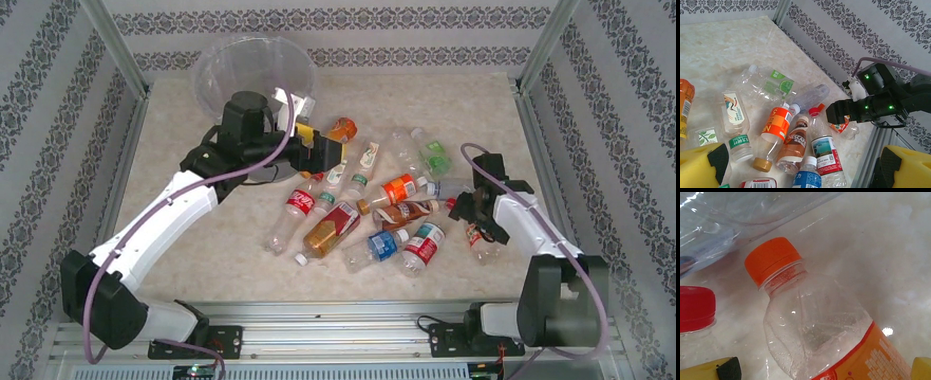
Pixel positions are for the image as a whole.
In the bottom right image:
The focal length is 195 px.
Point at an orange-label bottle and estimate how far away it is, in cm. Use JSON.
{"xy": [830, 343], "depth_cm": 9.3}
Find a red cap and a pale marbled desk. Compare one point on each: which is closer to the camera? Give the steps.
Red cap: pixel (689, 309), depth ≈ 9.8 cm
Pale marbled desk: pixel (923, 247), depth ≈ 13.4 cm
Compare the depths: 9.8 < 13.4
Closer to the camera: red cap
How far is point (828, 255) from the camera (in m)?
0.13
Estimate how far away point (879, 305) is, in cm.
13.9
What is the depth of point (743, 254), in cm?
13.0
